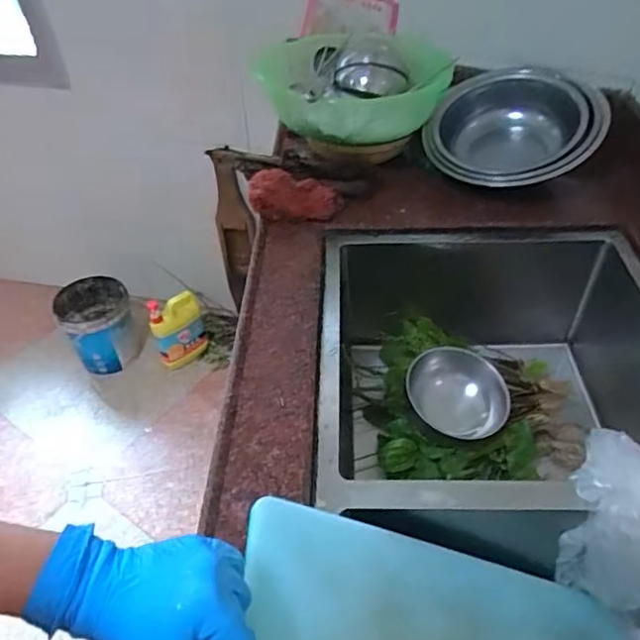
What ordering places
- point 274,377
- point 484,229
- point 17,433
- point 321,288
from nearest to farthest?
point 274,377 → point 321,288 → point 484,229 → point 17,433

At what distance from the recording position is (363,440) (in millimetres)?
850

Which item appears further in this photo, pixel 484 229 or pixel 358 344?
pixel 358 344

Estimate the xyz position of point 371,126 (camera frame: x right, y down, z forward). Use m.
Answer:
(0.076, -0.287, 0.846)

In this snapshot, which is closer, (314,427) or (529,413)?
(314,427)

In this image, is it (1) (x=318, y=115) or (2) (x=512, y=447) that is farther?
(1) (x=318, y=115)

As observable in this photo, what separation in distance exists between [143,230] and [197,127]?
0.53 metres

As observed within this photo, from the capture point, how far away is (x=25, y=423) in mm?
1626

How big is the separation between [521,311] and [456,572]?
48.1 cm

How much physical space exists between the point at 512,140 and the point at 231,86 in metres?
0.81

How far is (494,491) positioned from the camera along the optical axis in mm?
526

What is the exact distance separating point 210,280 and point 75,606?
1905 millimetres

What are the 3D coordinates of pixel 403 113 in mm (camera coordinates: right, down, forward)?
(123, -303, 838)

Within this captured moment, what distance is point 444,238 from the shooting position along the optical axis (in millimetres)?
818

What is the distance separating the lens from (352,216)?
2.786ft

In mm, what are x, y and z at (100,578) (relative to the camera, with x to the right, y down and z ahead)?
(-132, 155, 343)

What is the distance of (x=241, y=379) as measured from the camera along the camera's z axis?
61.7 cm

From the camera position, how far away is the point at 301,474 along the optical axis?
536 millimetres

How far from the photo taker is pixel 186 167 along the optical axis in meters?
1.79

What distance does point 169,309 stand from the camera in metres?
1.63

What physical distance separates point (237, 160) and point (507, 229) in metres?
0.44

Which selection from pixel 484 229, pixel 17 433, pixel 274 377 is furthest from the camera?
pixel 17 433

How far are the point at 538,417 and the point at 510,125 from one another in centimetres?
46.8
